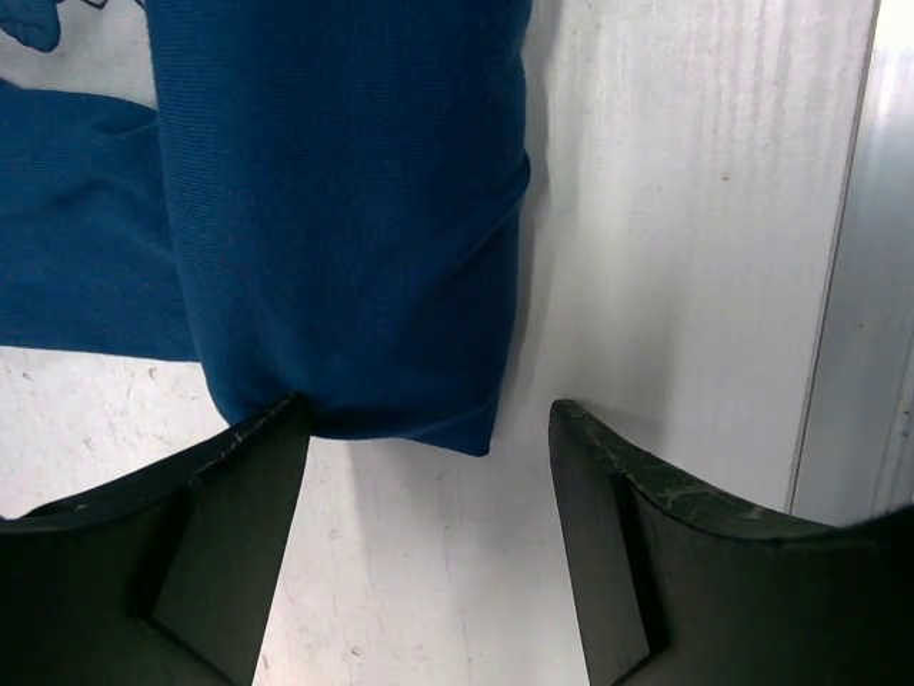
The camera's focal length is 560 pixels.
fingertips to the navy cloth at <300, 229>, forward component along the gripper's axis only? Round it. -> 0.01 m
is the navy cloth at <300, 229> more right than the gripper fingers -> no
